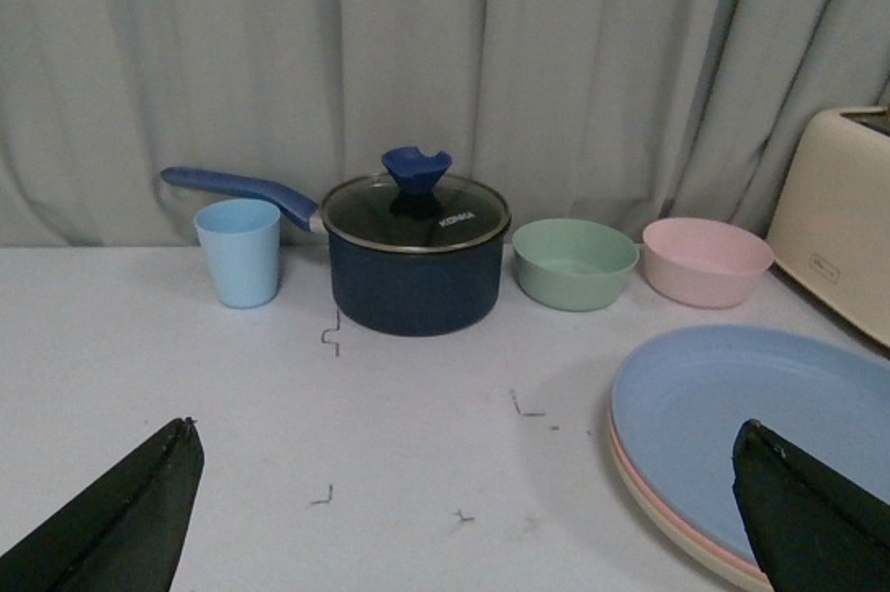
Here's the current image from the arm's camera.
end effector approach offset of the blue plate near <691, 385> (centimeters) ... 31.2
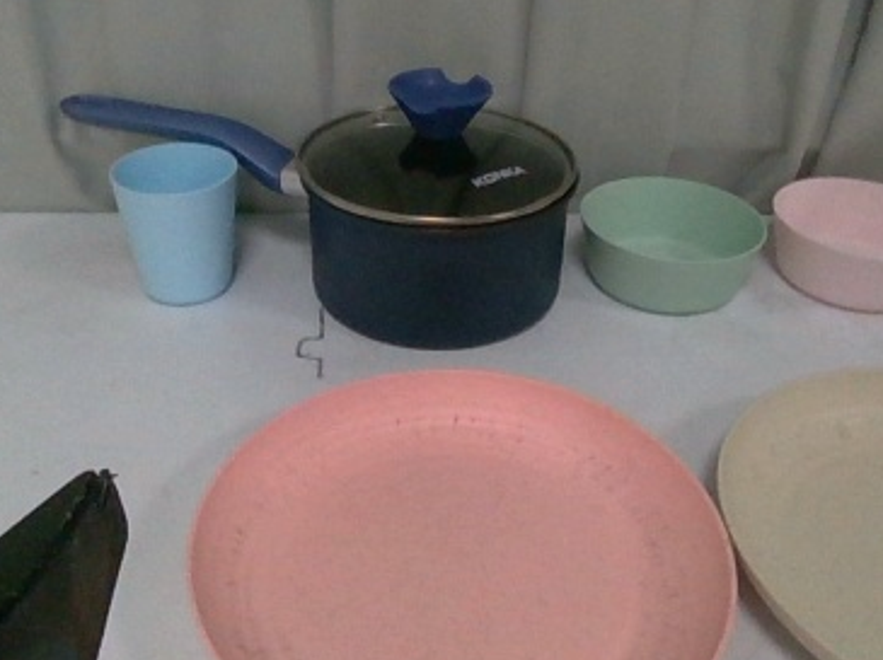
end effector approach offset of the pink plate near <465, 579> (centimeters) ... 22.5
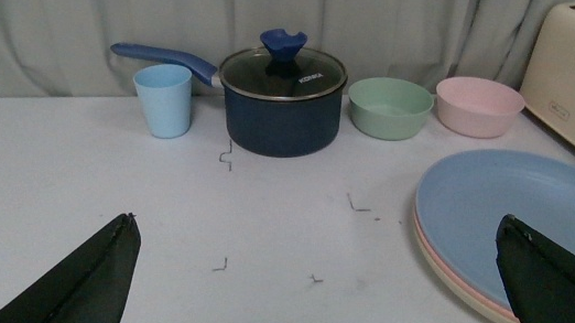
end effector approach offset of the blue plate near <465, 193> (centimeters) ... 30.8
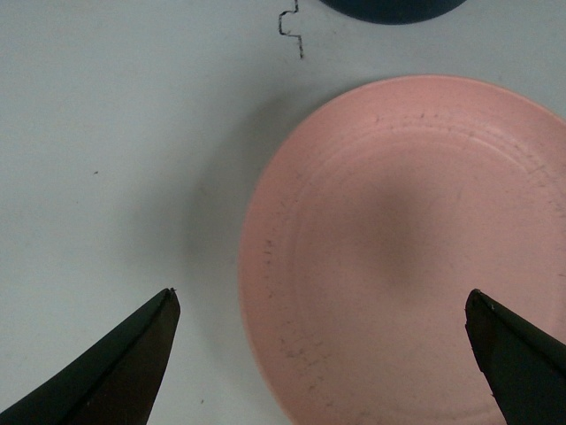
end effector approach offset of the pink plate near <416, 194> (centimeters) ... 12.4
